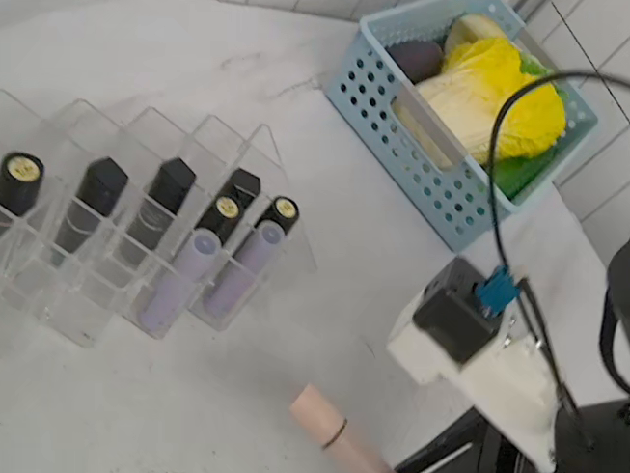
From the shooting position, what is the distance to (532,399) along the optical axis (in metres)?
0.267

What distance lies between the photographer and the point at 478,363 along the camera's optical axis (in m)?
0.263

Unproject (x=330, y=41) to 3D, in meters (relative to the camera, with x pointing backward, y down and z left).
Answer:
(-0.666, -0.187, -0.022)

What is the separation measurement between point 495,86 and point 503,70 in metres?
0.023

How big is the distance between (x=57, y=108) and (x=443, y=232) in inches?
12.50

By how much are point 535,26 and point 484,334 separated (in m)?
0.678

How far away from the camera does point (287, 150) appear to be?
55.2 cm

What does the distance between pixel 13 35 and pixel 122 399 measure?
0.249 metres

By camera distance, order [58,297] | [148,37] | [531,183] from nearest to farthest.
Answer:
[58,297] < [148,37] < [531,183]

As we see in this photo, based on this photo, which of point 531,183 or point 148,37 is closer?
point 148,37

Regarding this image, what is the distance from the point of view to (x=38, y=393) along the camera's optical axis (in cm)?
36.1

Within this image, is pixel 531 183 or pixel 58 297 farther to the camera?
pixel 531 183

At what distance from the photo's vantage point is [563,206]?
29.34 inches

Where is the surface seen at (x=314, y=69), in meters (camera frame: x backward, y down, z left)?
(-0.628, -0.151, -0.005)

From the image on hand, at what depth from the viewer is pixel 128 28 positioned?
52.9cm

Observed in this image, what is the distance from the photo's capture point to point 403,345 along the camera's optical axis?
271 millimetres

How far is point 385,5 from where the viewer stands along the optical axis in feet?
2.430

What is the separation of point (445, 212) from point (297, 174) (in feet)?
0.437

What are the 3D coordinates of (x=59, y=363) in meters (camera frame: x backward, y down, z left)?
(-0.373, 0.063, 0.132)

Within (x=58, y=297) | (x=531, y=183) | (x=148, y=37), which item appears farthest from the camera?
(x=531, y=183)

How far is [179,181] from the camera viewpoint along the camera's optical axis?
1.234 feet

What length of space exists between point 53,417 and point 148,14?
31.8cm
